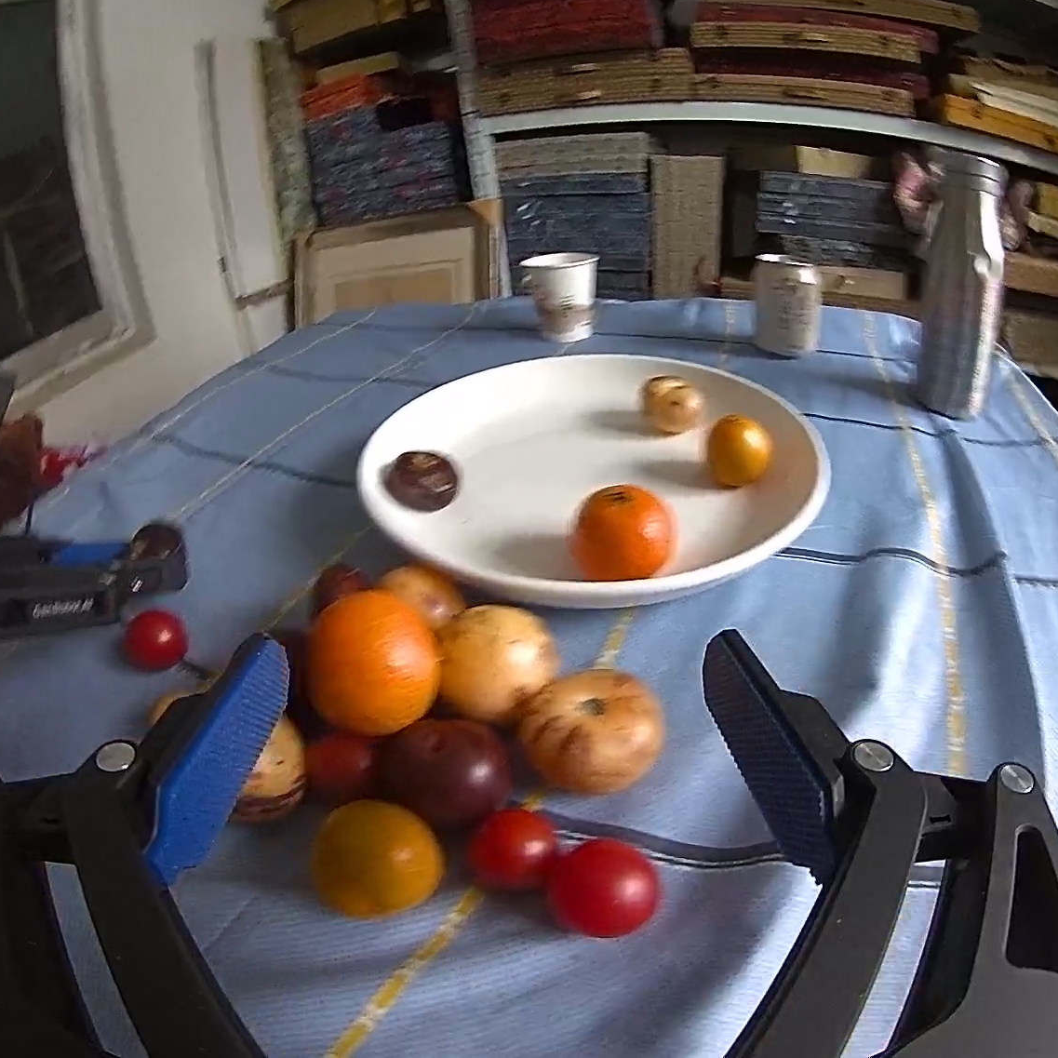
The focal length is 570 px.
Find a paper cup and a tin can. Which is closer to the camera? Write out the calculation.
Paper cup: at (564, 278), depth ~ 53.7 cm
Tin can: at (785, 328), depth ~ 46.4 cm
Comparison: 46.4 < 53.7
Closer: tin can
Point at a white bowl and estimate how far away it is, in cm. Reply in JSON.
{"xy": [532, 438], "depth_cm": 37.7}
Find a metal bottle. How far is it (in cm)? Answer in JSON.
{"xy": [961, 249], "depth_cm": 29.6}
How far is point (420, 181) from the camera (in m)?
1.463
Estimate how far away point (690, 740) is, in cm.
18.1
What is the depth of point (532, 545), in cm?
27.9
